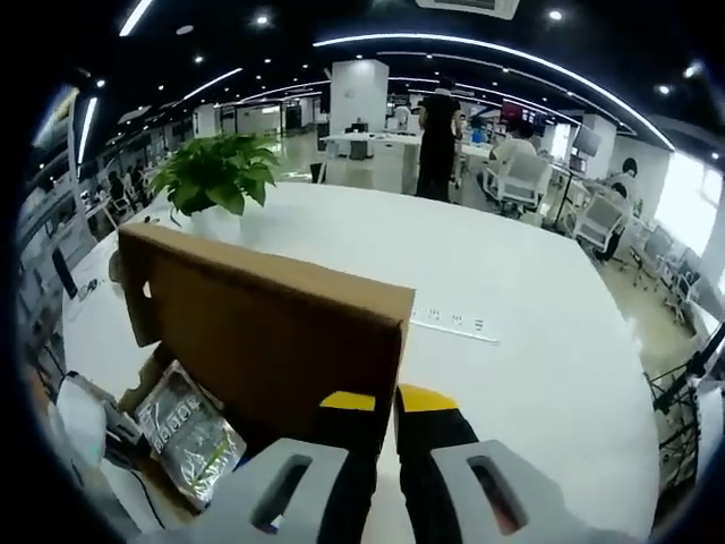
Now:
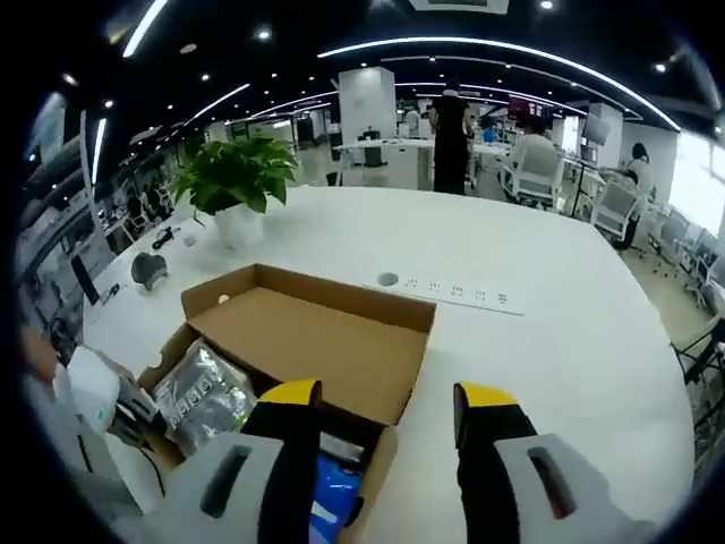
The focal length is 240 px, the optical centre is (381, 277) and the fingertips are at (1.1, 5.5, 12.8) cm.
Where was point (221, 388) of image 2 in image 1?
[200, 416]
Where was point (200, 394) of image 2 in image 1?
[180, 420]
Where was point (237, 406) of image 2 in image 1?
[216, 435]
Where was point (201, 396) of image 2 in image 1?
[180, 422]
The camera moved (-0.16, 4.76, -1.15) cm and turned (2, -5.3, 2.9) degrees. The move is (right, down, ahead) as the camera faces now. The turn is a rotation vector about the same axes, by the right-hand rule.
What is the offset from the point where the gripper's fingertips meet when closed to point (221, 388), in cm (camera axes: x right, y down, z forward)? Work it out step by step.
Match in image 1: (200, 416)
Lens distortion: too large to triangulate
Depth by eye ≈ 19.0 cm
Right of the camera ≈ -16.9 cm
Down from the camera ≈ 11.7 cm
Offset = (right, down, depth) - fingertips = (-16.9, 11.7, 19.0) - (1.1, 5.5, 12.8) = (-18.0, 6.2, 6.2) cm
Is that point where the fingertips would close? no
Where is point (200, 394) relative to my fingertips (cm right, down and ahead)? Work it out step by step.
Match in image 1: (180, 420)
Lens distortion: too large to triangulate
Depth by eye ≈ 17.9 cm
Right of the camera ≈ -19.6 cm
Down from the camera ≈ 12.6 cm
Offset = (right, down, depth) - fingertips = (-19.6, 12.6, 17.9) - (1.1, 5.5, 12.8) = (-20.7, 7.1, 5.1) cm
Is that point where the fingertips would close? no
